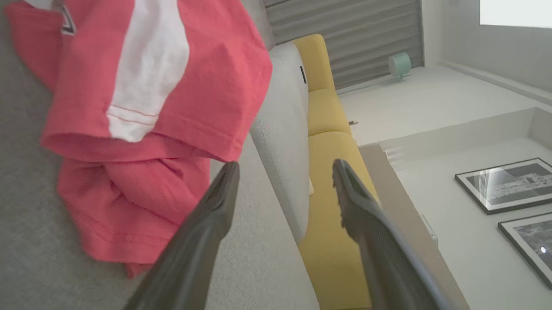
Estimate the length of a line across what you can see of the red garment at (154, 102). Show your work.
True span: about 15.6 cm
Opposite edges: (43, 133), (270, 70)
Span in pixels = sqrt((270 - 43)^2 + (133 - 70)^2) = 236 px
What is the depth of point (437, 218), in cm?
151.7
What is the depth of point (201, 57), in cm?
15.7
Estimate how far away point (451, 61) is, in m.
3.17
